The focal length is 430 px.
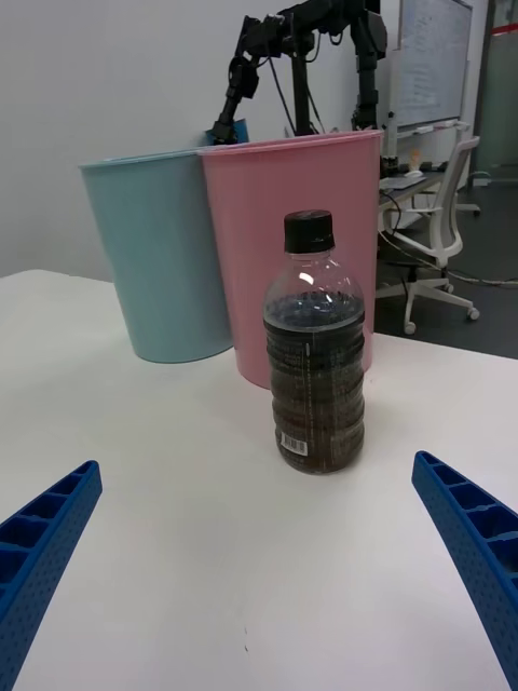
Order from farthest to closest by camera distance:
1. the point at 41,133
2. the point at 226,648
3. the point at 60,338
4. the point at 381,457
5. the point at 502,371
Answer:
the point at 41,133 > the point at 60,338 > the point at 502,371 > the point at 381,457 > the point at 226,648

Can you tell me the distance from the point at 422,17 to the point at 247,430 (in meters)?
3.783

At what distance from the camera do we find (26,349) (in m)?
0.577

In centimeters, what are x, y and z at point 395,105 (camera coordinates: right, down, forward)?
(98.3, -170.4, 293.0)

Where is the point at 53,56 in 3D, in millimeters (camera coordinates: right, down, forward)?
(-684, -993, 1420)

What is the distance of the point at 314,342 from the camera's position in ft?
0.868

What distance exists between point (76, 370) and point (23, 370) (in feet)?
0.243

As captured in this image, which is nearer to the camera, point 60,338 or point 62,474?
point 62,474

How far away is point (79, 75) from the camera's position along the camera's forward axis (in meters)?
1.497

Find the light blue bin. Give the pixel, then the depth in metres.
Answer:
(157, 255), 0.434 metres

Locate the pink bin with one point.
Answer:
[250,238]

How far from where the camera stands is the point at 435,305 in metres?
2.571

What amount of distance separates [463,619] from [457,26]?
4.718 m

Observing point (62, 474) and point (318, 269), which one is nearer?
point (318, 269)

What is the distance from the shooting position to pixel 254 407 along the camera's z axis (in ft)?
1.312

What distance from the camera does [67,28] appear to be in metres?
1.438

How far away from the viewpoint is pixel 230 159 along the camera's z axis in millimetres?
327

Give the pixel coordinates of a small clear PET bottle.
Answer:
(315, 352)

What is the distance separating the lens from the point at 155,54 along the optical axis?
1.711 m

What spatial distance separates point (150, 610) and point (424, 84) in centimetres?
400.2
